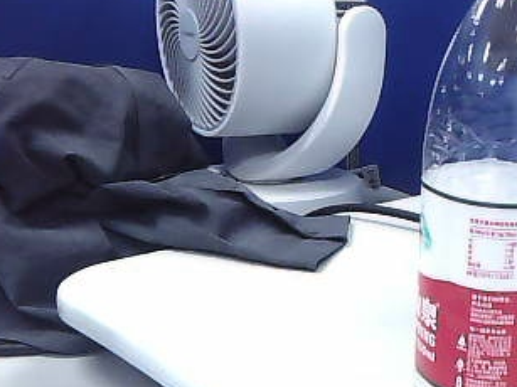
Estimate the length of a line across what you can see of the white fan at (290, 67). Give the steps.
Physical span ≈ 23.1 cm
Edge pixels: (164, 67), (383, 67)
Apparent span = 383 - 164 = 219 px
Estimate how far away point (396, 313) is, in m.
0.496
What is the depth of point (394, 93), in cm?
94.3
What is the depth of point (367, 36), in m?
0.714
